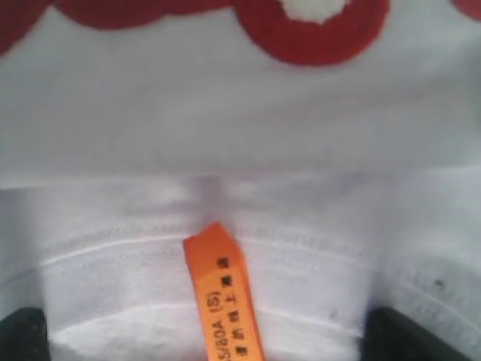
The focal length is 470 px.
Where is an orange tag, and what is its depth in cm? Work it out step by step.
Position in the image: (215, 259)
Edge pixels: (203, 329), (254, 317)
Apparent size = sqrt((254 - 203)^2 + (329 - 317)^2) = 52 px
Real size: about 1.2 cm
Distance from the camera = focal length * real size / apparent size = 470 * 1.2 / 52 = 10.8 cm
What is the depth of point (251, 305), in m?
0.11
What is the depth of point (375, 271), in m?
0.11
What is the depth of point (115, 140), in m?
0.11
